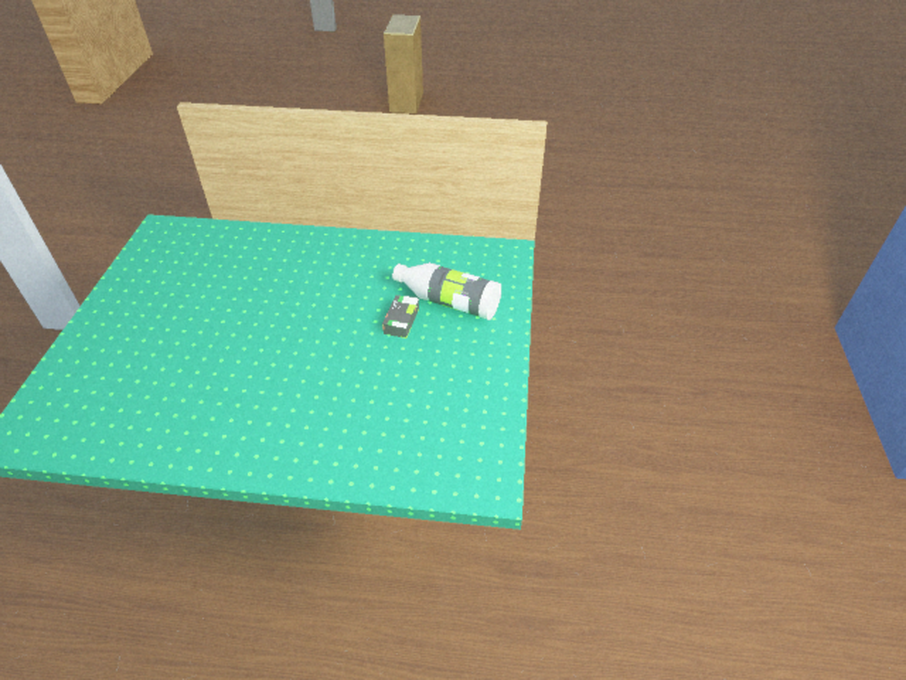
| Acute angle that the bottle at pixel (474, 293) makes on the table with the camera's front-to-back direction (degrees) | 65 |
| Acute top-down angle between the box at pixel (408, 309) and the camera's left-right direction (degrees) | 76 |
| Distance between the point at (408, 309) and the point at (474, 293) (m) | 0.116 |
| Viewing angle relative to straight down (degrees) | 44 |
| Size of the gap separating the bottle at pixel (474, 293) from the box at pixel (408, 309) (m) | 0.009 |
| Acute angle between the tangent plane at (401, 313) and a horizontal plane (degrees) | 1 |
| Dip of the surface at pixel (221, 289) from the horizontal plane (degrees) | 0 |
